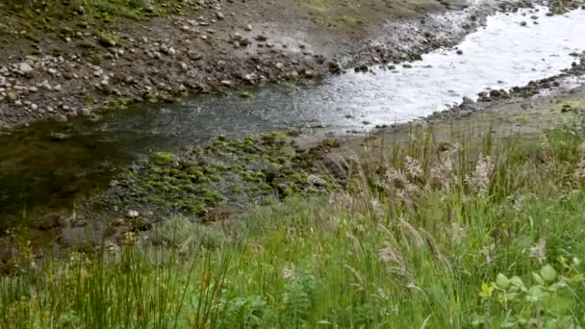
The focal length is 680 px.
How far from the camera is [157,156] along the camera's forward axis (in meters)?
11.3

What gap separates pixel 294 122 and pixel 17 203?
608 centimetres

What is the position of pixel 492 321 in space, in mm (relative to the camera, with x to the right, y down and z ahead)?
(713, 562, 2422)

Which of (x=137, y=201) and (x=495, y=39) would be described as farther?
(x=495, y=39)

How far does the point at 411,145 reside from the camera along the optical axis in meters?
6.46

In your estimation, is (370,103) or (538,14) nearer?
(370,103)

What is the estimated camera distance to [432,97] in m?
16.3

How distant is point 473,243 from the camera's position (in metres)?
3.49

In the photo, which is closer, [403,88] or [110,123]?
[110,123]

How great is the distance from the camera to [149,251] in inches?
227

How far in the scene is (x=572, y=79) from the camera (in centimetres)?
1792

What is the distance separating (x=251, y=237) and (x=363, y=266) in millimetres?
3003

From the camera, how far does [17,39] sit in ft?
45.5

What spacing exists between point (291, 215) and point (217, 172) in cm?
337

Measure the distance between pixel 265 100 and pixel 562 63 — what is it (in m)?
9.67

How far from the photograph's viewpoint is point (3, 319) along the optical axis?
3.21m

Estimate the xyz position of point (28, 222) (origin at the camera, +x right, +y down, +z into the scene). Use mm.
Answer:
(-3393, 748, 8711)

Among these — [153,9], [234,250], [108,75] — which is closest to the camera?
[234,250]

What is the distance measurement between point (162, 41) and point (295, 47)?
3785mm

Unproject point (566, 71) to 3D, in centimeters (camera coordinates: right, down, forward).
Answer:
(754, -256, 1867)

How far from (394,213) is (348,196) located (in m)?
0.68

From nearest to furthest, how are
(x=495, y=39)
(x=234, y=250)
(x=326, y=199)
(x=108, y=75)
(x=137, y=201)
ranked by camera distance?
(x=234, y=250)
(x=326, y=199)
(x=137, y=201)
(x=108, y=75)
(x=495, y=39)

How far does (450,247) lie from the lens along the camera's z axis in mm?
3262
